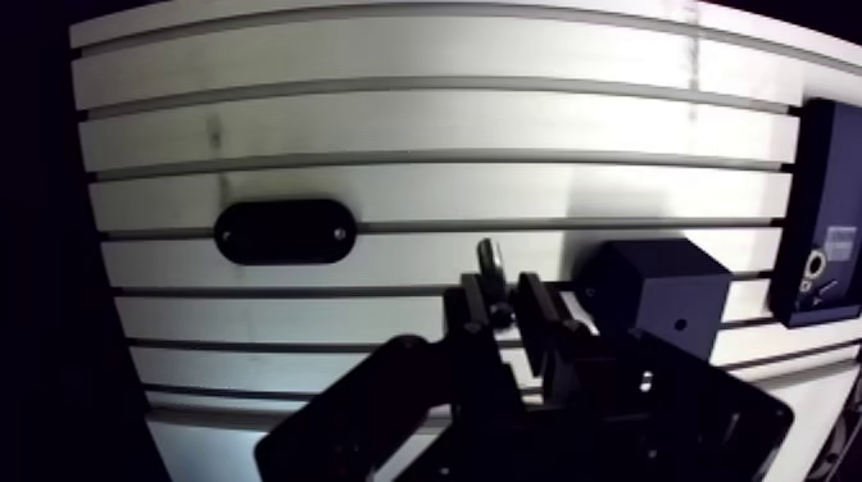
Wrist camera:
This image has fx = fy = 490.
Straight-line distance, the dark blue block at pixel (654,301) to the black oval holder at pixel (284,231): 9.9 inches.
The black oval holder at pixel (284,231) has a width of 1.8 inches.
